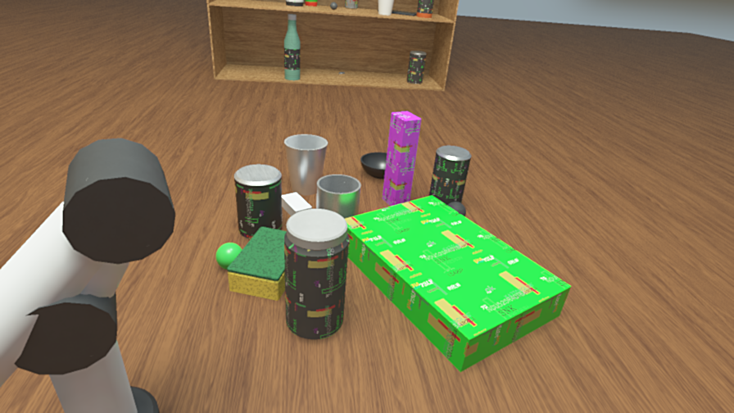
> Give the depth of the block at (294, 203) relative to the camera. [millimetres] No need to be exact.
798
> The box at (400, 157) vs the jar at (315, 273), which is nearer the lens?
jar
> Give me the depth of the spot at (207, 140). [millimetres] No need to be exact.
1086
